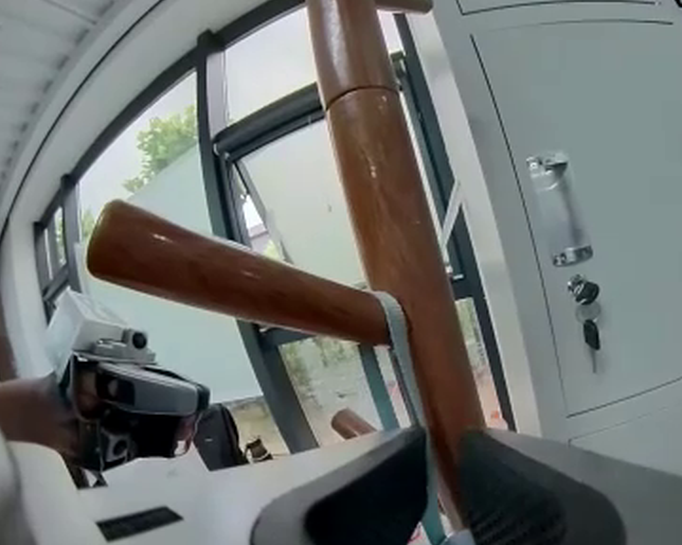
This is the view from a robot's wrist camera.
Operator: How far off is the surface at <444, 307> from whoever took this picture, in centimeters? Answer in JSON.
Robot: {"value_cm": 11.6}
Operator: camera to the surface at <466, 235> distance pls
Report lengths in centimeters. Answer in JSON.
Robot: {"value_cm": 89.8}
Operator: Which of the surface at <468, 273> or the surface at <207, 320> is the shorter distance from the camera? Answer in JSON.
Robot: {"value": "surface at <468, 273>"}
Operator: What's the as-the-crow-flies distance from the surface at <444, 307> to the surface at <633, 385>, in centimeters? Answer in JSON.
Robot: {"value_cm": 28.4}
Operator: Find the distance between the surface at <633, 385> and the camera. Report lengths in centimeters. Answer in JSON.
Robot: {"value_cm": 18.4}
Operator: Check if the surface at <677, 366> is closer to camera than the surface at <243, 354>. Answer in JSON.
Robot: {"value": true}
